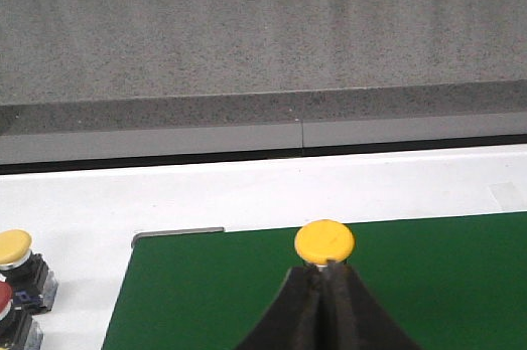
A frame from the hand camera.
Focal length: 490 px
Would pushing the yellow button at (x=13, y=242) toward the gripper mean moving it rightward in the camera's view? yes
In a left-right flipped copy of this image, is the red button at (x=4, y=292) to the right or left of the gripper? right
